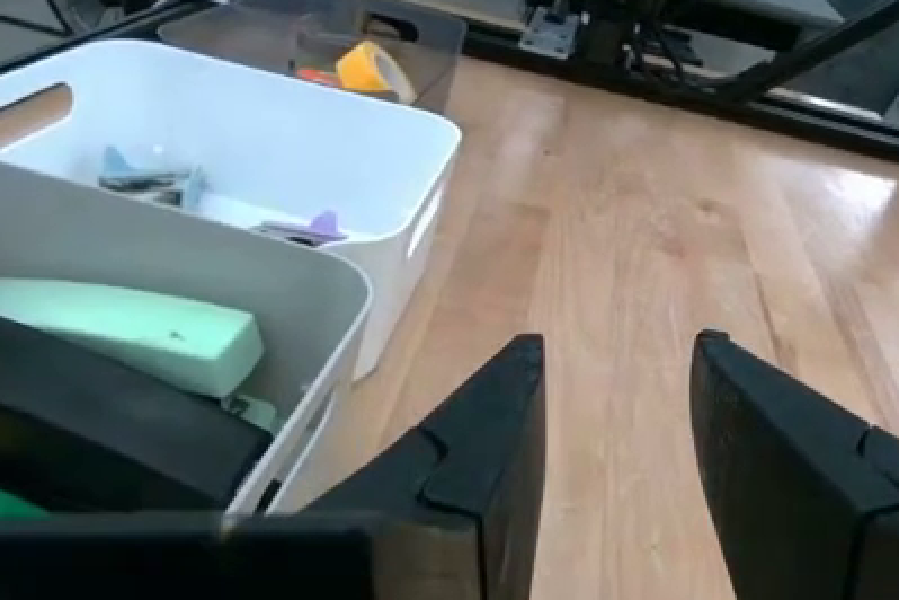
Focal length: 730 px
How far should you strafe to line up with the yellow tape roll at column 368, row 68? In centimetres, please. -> 13.4 cm left
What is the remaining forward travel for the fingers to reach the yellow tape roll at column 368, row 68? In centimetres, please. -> 41.3 cm
